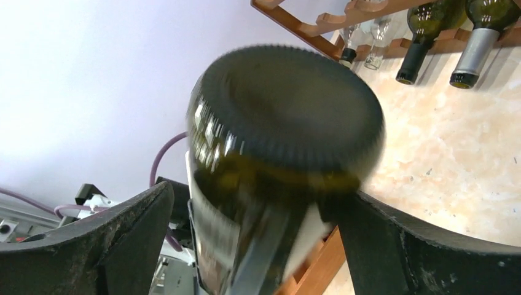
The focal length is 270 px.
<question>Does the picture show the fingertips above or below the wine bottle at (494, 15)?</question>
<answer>below</answer>
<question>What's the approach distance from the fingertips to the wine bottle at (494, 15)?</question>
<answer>24.5 cm</answer>
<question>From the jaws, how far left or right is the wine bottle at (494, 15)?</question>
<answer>right: 28.6 cm</answer>
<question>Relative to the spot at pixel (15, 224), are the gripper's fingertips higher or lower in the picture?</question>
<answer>higher</answer>
